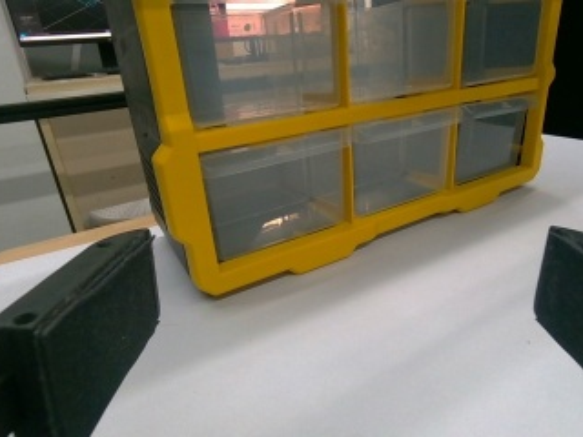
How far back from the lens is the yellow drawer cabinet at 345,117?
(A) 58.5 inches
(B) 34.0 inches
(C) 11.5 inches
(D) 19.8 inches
C
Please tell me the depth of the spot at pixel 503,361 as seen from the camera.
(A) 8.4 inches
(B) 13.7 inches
A
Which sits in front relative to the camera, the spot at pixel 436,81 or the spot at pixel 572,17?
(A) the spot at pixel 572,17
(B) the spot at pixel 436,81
B
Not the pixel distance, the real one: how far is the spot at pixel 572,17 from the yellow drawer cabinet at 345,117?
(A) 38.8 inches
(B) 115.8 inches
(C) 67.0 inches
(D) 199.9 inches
A
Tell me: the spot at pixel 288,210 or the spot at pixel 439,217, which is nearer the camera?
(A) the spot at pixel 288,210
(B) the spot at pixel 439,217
A
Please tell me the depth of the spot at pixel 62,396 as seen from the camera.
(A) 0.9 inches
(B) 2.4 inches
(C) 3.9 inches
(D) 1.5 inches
B
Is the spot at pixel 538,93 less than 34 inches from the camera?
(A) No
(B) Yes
B
